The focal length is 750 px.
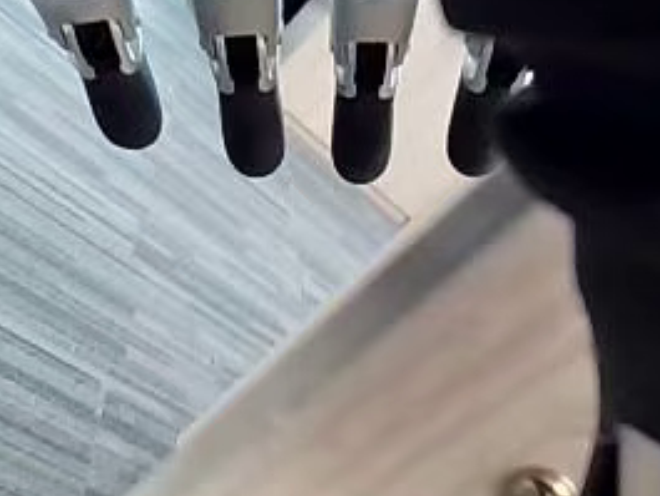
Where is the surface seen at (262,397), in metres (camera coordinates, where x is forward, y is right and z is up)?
(0.123, -0.011, -0.025)

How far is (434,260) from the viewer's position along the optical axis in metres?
0.107

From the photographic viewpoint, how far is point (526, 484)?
11.4cm

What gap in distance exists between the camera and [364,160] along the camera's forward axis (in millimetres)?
191

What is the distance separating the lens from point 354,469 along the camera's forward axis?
0.122m

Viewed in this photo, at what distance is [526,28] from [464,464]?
7.8 cm

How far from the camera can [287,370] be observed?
0.395 ft

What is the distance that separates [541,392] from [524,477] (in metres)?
0.015

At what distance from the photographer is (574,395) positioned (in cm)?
10.8

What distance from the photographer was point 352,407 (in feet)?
0.386

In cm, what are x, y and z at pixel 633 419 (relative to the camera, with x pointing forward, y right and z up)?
(6.3, 2.6, -1.5)

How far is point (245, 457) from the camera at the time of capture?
125 mm

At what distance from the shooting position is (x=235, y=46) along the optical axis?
0.566ft

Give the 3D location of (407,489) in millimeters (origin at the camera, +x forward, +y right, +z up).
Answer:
(121, 13, -40)
